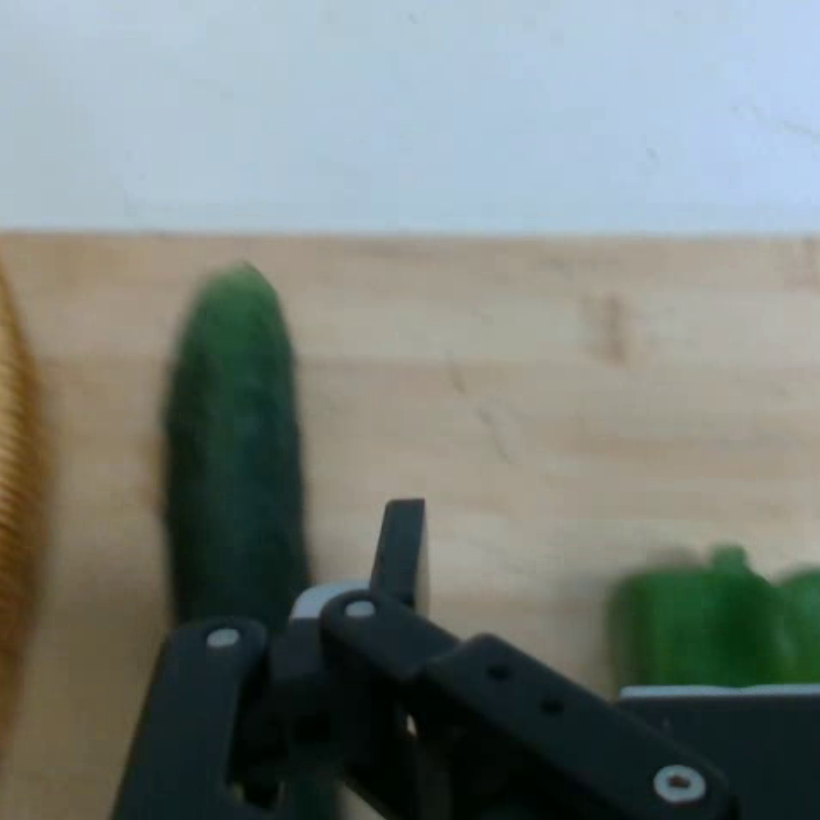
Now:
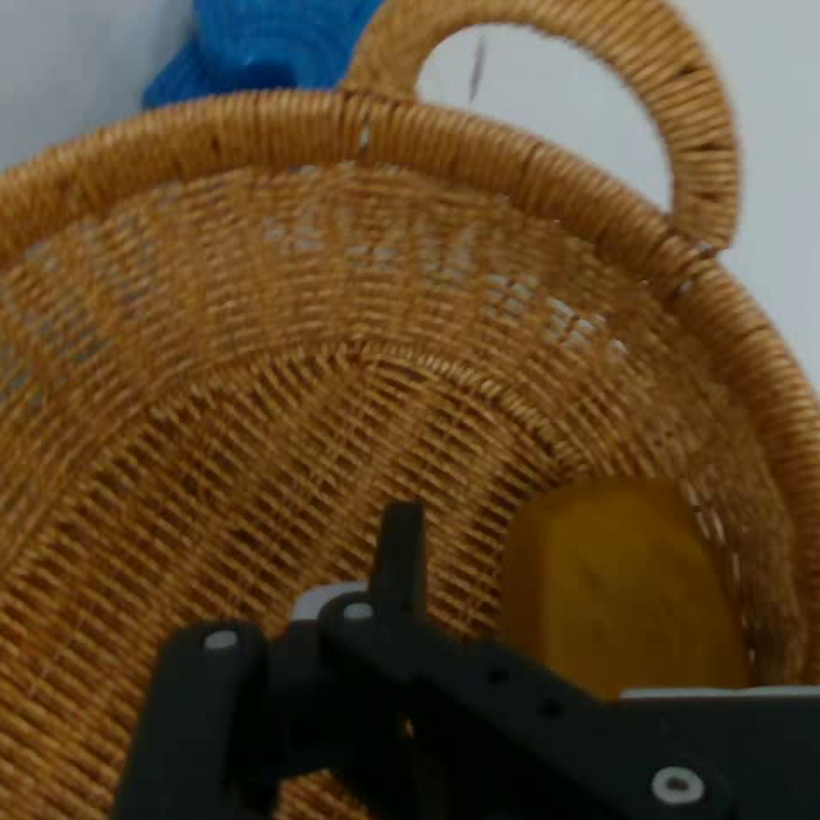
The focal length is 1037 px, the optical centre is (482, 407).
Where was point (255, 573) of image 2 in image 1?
out of view
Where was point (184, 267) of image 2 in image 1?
out of view
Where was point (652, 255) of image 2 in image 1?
out of view
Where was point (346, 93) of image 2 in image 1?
out of view
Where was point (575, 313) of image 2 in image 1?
out of view
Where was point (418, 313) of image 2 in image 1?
out of view
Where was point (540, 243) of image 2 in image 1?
out of view
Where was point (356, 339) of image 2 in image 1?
out of view
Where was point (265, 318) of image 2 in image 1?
out of view
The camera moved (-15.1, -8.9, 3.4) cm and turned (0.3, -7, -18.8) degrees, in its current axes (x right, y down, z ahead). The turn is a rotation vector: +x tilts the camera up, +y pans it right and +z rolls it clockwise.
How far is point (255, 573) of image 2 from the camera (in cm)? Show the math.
In image 1: out of view, so can't triangulate
Depth ≈ 30.5 cm
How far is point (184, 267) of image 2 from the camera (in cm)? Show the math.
In image 1: out of view, so can't triangulate
Depth ≈ 32.0 cm
